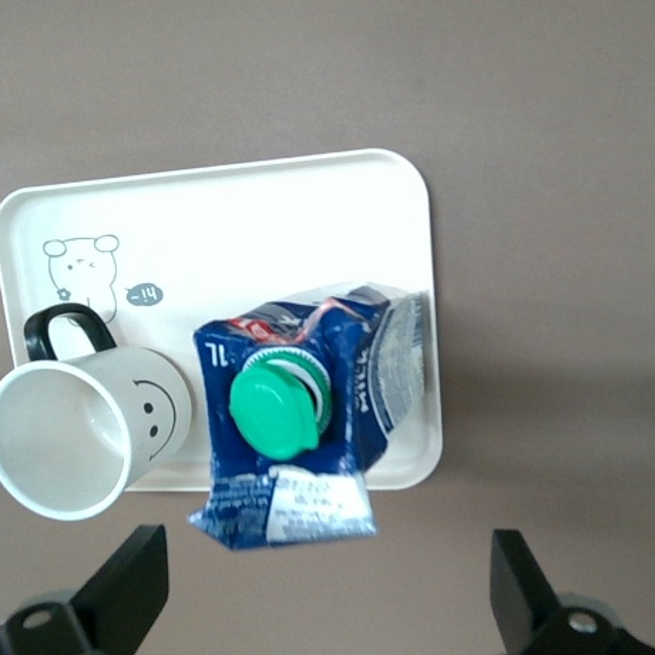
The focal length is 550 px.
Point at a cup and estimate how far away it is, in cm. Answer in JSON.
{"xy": [77, 426], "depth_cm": 38.4}
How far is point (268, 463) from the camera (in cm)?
18.3
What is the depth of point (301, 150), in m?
0.36
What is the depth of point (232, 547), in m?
0.18
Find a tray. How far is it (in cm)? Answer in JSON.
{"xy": [170, 251], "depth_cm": 38.2}
